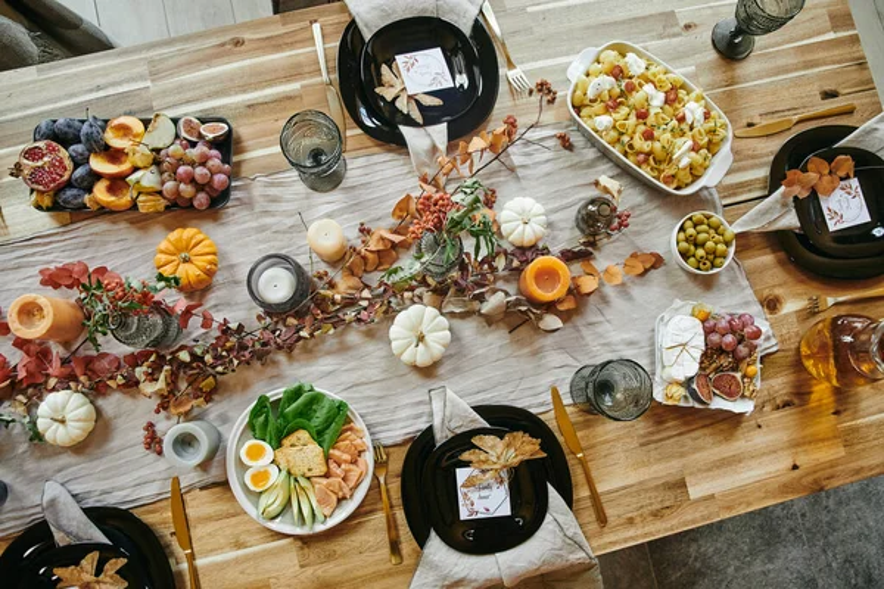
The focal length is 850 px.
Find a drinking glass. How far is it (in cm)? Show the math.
Pixel: (613, 389)
Edge pixels: (570, 386), (651, 393)
Apparent span = sqrt((651 - 570)^2 + (393 - 386)^2) = 81 px
True span ≈ 12.2 cm
Depth = focal length * true span / apparent span = 850 * 12.2 / 81 = 128.0 cm
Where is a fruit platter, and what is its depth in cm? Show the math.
Pixel: (127, 165)
Edge pixels: (12, 171), (230, 159)
Apparent span = sqrt((230 - 12)^2 + (171 - 159)^2) = 218 px
True span ≈ 34.0 cm
Depth = focal length * true span / apparent span = 850 * 34.0 / 218 = 132.6 cm
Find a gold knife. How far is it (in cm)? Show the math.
Pixel: (578, 452)
Edge pixels: (553, 388), (606, 524)
Apparent span = sqrt((606 - 553)^2 + (524 - 388)^2) = 146 px
True span ≈ 22.7 cm
Depth = focal length * true span / apparent span = 850 * 22.7 / 146 = 132.2 cm
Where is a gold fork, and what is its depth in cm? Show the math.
Pixel: (386, 502)
Edge pixels: (376, 443), (397, 563)
Apparent span = sqrt((397 - 376)^2 + (563 - 443)^2) = 122 px
True span ≈ 18.4 cm
Depth = focal length * true span / apparent span = 850 * 18.4 / 122 = 128.2 cm
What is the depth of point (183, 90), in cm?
140.8
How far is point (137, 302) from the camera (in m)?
1.188
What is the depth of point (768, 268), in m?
1.388
